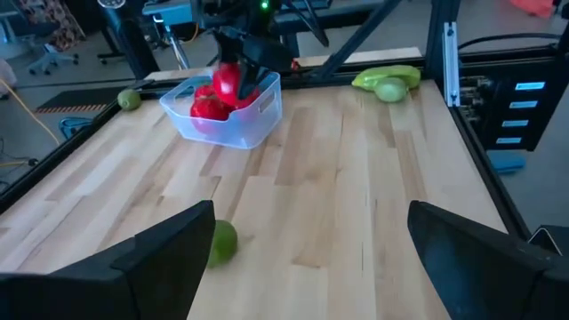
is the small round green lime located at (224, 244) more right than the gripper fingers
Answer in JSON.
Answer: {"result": false}
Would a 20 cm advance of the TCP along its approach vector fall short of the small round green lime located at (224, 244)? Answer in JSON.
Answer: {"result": false}
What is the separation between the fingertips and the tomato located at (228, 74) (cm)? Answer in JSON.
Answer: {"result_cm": 37.5}
